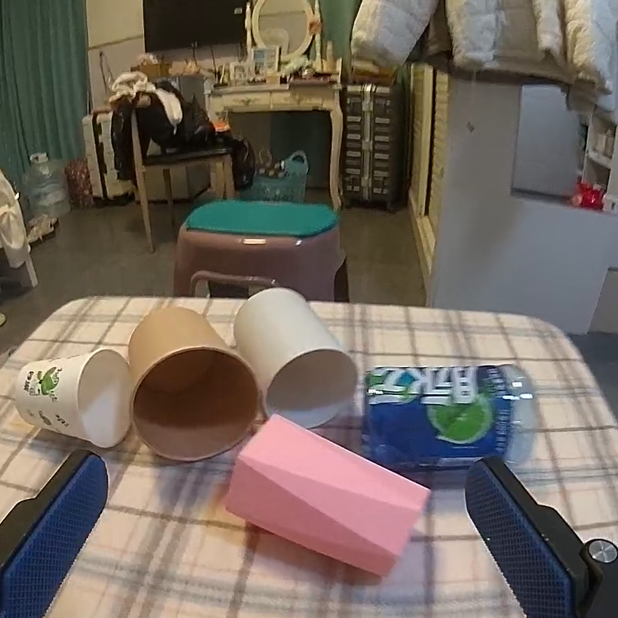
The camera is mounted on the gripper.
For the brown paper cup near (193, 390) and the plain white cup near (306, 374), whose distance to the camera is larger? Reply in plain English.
Of the brown paper cup near (193, 390) and the plain white cup near (306, 374), the one farther from the camera is the brown paper cup.

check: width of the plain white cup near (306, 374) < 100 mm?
Yep

